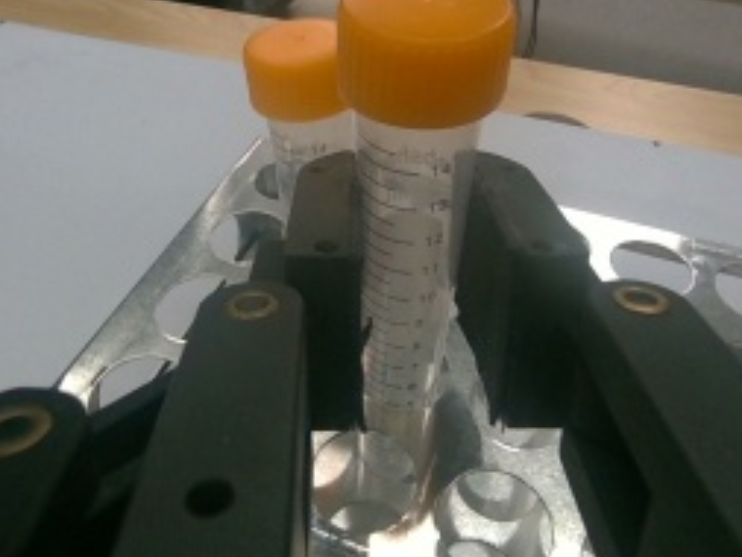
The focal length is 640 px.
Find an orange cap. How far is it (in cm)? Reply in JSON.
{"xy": [426, 16], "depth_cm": 6.8}
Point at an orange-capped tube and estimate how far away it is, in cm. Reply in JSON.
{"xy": [291, 48], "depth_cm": 11.4}
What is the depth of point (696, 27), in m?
1.944
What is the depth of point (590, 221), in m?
0.161
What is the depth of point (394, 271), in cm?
8.7
